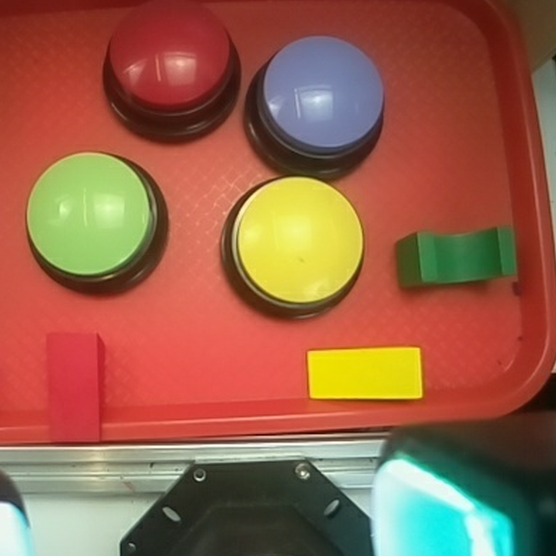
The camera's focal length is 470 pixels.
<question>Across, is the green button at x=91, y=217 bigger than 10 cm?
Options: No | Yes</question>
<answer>No</answer>
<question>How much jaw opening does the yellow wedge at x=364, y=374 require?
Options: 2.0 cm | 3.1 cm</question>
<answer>3.1 cm</answer>
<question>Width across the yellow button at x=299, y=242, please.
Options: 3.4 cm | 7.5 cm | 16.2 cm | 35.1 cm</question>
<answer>7.5 cm</answer>
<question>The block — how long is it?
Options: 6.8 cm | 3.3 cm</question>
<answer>6.8 cm</answer>
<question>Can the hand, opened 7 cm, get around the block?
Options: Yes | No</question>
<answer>Yes</answer>
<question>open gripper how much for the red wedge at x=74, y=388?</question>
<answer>3.1 cm</answer>
